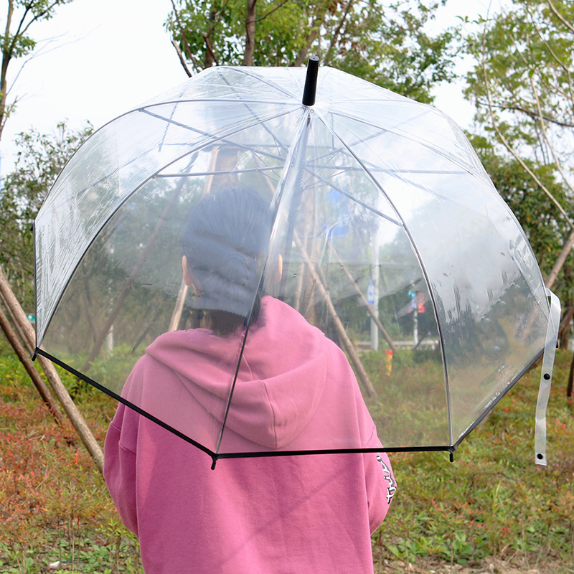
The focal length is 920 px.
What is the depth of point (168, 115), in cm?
146.4
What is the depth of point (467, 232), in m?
1.414
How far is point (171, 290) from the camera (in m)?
1.293
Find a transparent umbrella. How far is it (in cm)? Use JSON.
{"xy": [325, 254], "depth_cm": 129.7}
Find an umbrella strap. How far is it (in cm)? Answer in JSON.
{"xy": [547, 378], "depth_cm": 147.4}
